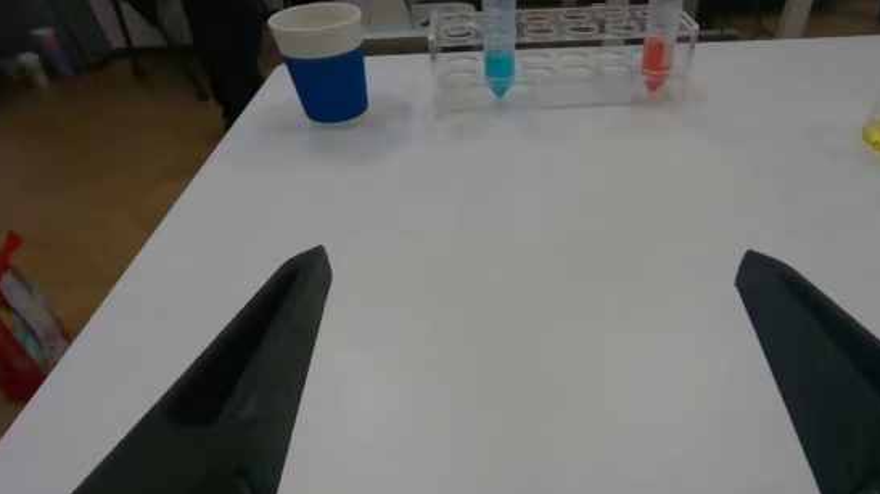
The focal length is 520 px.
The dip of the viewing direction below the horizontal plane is 39°.
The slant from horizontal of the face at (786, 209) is 0°.
